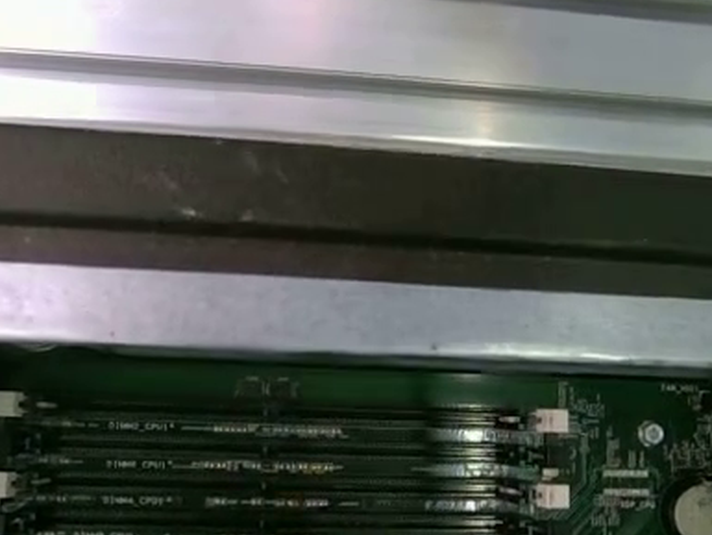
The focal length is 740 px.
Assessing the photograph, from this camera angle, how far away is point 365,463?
209 millimetres

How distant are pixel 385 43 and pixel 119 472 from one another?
0.557 feet

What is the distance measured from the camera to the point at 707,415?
236 mm

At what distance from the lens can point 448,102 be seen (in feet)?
0.872

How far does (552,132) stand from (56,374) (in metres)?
0.187

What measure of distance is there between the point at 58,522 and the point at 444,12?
21.2 cm

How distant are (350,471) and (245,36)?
0.150 meters

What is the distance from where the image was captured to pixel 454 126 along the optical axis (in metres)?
0.265

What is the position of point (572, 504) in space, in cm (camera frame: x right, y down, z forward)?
(6.5, 7.2, 22.1)

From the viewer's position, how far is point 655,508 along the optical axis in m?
0.227

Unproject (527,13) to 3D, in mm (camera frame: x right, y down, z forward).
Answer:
(62, -92, 278)

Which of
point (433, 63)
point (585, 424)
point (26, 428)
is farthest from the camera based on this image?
point (433, 63)

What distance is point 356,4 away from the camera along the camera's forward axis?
0.266m

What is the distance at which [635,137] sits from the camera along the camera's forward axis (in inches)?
10.89

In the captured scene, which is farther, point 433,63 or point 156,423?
point 433,63

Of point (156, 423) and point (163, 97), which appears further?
point (163, 97)

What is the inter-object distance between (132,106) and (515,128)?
0.133 m

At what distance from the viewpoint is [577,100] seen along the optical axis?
0.903ft

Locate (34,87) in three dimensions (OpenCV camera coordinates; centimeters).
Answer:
(-10.6, -5.9, 23.9)

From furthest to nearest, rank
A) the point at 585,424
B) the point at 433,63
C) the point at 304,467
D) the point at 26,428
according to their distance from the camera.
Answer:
the point at 433,63 → the point at 585,424 → the point at 304,467 → the point at 26,428

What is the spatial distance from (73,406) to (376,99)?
0.144 m

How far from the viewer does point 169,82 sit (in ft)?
0.814

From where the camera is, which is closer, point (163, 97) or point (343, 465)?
point (343, 465)
